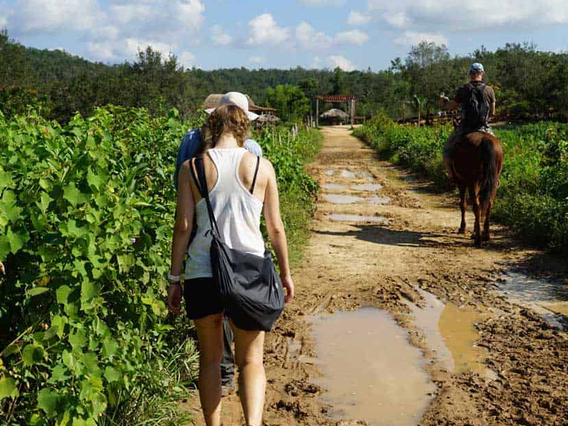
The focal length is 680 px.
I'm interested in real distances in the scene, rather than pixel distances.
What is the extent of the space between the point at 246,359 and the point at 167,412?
784 millimetres

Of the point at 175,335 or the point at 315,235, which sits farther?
the point at 315,235

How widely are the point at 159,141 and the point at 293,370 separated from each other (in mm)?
2345

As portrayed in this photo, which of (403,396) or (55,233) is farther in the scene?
(403,396)

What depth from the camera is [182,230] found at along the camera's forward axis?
3.34m

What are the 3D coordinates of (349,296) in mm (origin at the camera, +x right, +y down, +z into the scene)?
(682, 867, 7011)

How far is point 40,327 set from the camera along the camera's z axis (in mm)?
3098

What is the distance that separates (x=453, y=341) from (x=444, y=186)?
32.9 ft

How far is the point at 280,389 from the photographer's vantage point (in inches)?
188

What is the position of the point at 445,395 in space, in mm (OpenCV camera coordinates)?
(1113, 1261, 4618)

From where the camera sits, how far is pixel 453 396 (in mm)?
4599

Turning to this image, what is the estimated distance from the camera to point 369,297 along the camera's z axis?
6987 millimetres

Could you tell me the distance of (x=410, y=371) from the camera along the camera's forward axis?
16.8 ft

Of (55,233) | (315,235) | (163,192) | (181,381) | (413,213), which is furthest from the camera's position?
(413,213)

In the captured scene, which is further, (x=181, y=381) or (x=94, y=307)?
(x=181, y=381)

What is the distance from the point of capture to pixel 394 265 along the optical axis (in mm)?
8255

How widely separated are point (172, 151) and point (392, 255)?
3.84 meters

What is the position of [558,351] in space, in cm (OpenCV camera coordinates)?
(222, 112, 536)

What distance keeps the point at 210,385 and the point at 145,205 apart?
1.04 metres

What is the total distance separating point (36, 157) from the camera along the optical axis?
3513 millimetres

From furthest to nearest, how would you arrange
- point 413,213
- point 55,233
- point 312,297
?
point 413,213, point 312,297, point 55,233

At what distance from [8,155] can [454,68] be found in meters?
61.9

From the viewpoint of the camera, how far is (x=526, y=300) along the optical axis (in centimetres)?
678
